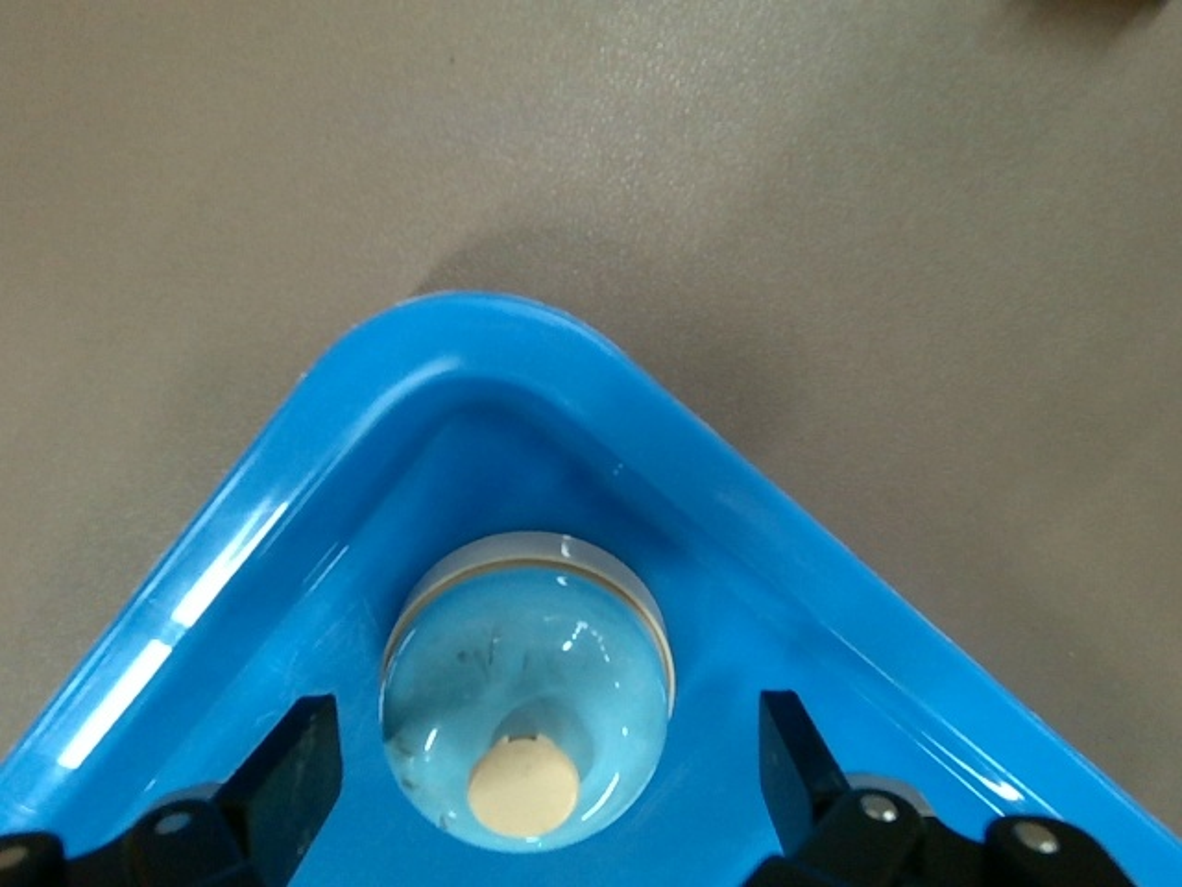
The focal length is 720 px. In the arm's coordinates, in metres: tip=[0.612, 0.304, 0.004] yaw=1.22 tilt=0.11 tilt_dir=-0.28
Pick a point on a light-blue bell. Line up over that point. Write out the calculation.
Light-blue bell: pixel (527, 710)
Where the gripper would land: (548, 706)
Gap right in the picture: about -0.002 m
Gap up in the picture: about 0.020 m
Picture right, in the arm's axes = (cos(yaw), sin(yaw)) = (cos(1.22), sin(1.22)) = (0.344, 0.939)
Picture up, in the arm's axes = (-sin(yaw), cos(yaw)) = (-0.939, 0.344)
Move = gap right * picture right + gap up * picture up = -0.002 * (0.344, 0.939) + 0.020 * (-0.939, 0.344) = (-0.019, 0.005) m
Target = tip + move = (0.612, 0.304) + (-0.019, 0.005) = (0.593, 0.309) m
Length of the move = sqrt((-0.019)^2 + 0.005^2) = 0.01965 m
Lined up already (within 0.02 m)? 0.01965 < 0.02, so yes
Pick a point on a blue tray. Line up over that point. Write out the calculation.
Blue tray: pixel (556, 379)
Where the gripper would land: (548, 706)
Gap right in the picture: about 0.005 m
Gap up in the picture: about 0.079 m
Picture right, in the arm's axes = (cos(yaw), sin(yaw)) = (cos(1.22), sin(1.22)) = (0.344, 0.939)
Picture up, in the arm's axes = (-sin(yaw), cos(yaw)) = (-0.939, 0.344)
Move = gap right * picture right + gap up * picture up = 0.005 * (0.344, 0.939) + 0.079 * (-0.939, 0.344) = (-0.072, 0.032) m
Target = tip + move = (0.612, 0.304) + (-0.072, 0.032) = (0.540, 0.336) m
Length of the move = sqrt((-0.072)^2 + 0.032^2) = 0.079 m
Lined up already (within 0.02 m)? 0.079 >= 0.02, so no
